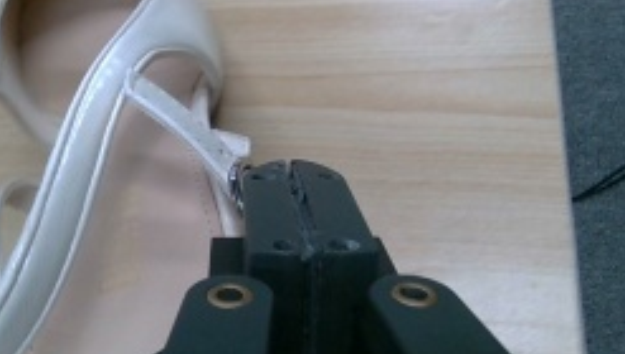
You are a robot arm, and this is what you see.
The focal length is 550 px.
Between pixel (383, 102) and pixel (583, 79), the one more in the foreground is pixel (383, 102).
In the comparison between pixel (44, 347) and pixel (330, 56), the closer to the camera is pixel (44, 347).
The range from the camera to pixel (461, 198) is 173 millimetres.
